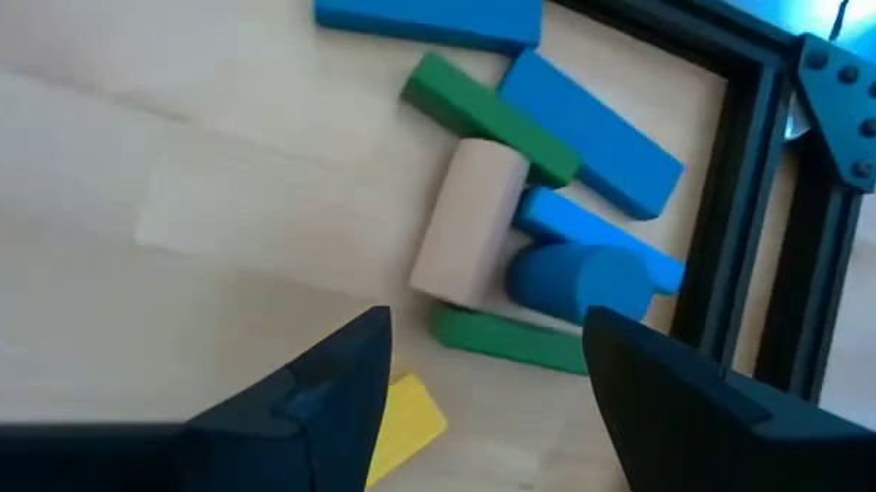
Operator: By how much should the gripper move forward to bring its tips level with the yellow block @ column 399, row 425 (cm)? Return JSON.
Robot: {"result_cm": 5.8}
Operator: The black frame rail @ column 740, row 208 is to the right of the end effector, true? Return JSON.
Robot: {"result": true}
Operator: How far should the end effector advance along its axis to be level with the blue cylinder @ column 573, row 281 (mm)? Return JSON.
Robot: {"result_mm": 51}
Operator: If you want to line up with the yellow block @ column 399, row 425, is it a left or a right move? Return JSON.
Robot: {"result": "left"}
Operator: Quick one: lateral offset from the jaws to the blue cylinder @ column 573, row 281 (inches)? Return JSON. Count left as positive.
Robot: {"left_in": -1.3}
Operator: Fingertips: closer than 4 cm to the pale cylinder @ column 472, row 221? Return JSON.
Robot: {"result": false}
